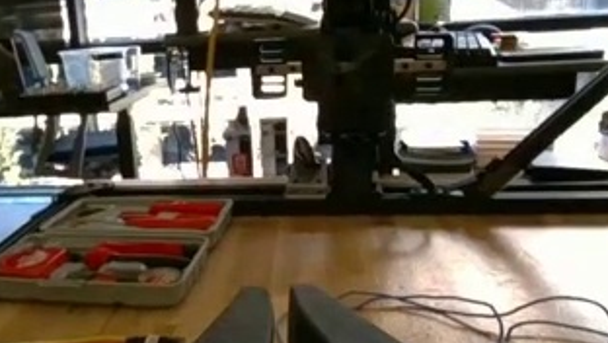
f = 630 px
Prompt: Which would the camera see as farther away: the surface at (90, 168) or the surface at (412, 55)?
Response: the surface at (90, 168)

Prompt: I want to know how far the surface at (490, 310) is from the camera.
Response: 56 centimeters

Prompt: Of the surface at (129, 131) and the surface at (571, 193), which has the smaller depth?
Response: the surface at (571, 193)

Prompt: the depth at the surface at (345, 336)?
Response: 8 centimeters

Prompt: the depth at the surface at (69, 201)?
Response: 83 centimeters

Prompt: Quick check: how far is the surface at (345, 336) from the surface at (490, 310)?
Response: 51 centimeters

